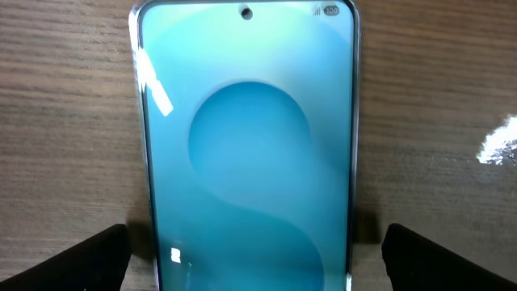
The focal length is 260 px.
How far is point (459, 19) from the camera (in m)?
0.090
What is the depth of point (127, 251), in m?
0.093
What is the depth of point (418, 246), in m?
0.077
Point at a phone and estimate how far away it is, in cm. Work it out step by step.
Pixel: (246, 65)
Opposite edges: (144, 145), (356, 145)
Size in the image = 356 - 144 = 212 px
True size: about 7.7 cm
Distance = focal length * true size / size in the image = 260 * 7.7 / 212 = 9.4 cm
